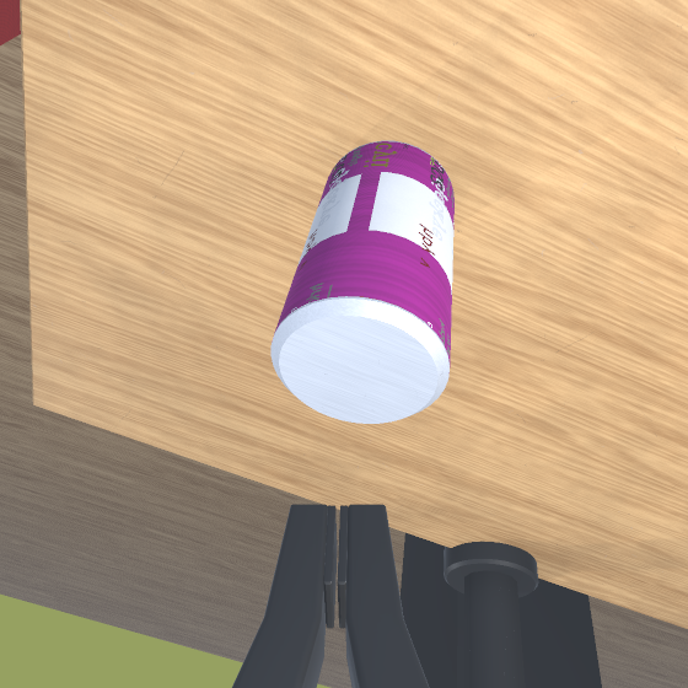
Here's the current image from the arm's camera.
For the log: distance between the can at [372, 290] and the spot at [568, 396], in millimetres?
Just about 238 mm.
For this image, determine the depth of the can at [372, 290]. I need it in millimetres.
I'd say 185 mm.
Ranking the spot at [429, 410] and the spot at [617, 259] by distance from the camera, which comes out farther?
The spot at [429, 410] is deeper.
